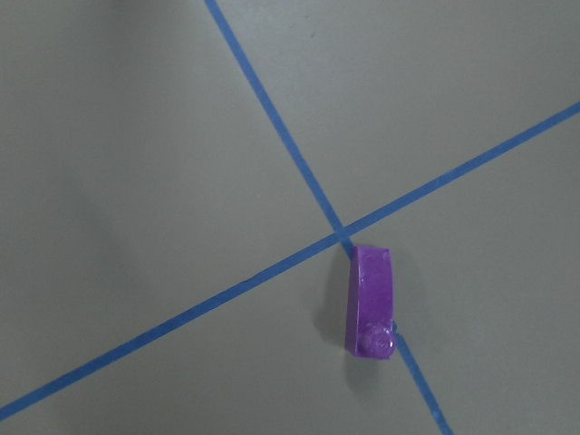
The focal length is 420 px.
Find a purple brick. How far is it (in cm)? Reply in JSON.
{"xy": [372, 337], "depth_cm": 34.2}
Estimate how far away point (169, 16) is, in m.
0.411
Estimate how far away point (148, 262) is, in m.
0.380
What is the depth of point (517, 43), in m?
0.442
